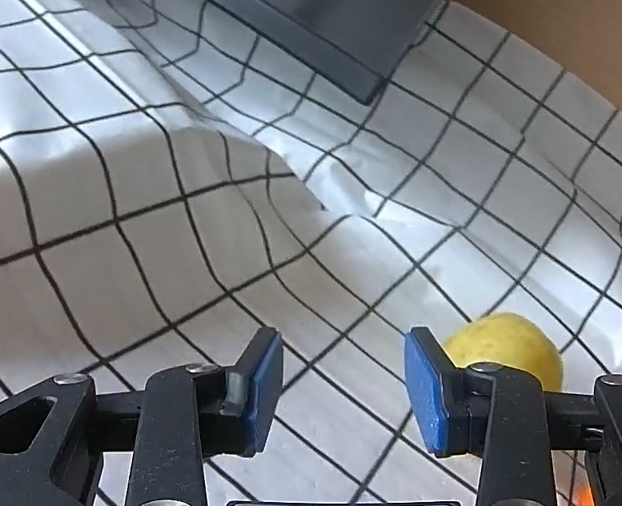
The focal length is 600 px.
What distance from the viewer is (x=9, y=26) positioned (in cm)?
26.2

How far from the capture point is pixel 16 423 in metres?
0.081

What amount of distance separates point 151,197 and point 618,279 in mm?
272

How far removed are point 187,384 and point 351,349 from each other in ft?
0.626

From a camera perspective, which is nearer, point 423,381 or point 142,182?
point 423,381

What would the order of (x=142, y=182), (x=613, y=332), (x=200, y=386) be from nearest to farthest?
1. (x=200, y=386)
2. (x=142, y=182)
3. (x=613, y=332)

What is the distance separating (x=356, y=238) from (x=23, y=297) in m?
0.191

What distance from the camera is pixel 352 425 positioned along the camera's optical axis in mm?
237

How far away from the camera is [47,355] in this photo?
0.183 metres

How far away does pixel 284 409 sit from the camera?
226mm

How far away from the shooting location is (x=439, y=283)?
0.328 m

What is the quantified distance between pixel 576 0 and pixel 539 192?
146 millimetres

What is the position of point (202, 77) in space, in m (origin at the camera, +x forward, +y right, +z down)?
(0.408, -0.078, -0.123)

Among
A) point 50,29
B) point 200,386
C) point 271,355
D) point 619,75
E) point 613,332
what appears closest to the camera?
point 200,386

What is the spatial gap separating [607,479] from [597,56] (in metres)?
0.369

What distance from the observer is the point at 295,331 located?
269 mm

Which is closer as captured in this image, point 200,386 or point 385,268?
point 200,386

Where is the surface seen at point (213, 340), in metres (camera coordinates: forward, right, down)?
(0.237, -0.039, 0.035)

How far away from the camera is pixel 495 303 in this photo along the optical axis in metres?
0.325

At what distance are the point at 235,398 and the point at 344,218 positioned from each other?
0.237m

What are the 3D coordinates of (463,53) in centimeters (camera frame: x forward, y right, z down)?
(39.7, 10.8, -14.0)

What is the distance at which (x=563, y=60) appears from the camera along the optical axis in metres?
0.377

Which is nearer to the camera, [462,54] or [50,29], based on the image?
[50,29]
